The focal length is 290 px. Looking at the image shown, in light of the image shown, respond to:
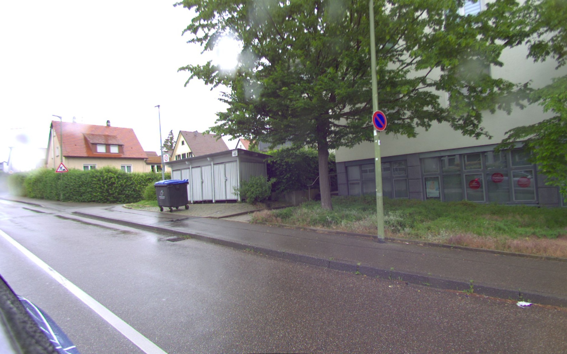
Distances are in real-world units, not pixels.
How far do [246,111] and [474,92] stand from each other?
5.75 m

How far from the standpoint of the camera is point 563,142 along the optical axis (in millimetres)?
5675

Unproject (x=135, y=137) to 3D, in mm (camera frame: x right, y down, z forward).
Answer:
(-22895, -6060, 47141)

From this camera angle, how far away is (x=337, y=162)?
1346 cm

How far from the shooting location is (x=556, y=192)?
8.89 m

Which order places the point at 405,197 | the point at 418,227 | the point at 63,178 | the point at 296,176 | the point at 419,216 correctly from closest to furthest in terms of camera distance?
the point at 418,227, the point at 419,216, the point at 405,197, the point at 296,176, the point at 63,178

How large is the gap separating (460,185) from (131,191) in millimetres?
21121

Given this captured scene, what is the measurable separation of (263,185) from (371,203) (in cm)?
428

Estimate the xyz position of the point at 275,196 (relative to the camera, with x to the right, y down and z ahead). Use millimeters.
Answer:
(-150, 965, 14015)

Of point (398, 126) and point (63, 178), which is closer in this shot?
point (398, 126)

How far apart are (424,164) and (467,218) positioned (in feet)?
14.6

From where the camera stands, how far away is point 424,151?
36.7 feet

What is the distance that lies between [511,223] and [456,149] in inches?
194

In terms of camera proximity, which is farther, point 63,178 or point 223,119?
point 63,178

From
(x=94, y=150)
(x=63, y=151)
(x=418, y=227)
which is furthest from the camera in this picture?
(x=94, y=150)

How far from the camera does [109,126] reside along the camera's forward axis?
149 feet

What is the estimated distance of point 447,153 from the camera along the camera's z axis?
10.7 m

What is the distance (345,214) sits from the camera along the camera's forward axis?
8.06m

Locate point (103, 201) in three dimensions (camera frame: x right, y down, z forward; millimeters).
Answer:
(-12601, 1782, 21175)

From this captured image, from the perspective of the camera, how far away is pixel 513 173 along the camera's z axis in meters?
9.61

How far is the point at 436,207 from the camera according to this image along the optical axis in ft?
28.4

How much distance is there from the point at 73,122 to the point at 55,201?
24432 mm

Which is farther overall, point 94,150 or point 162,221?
point 94,150
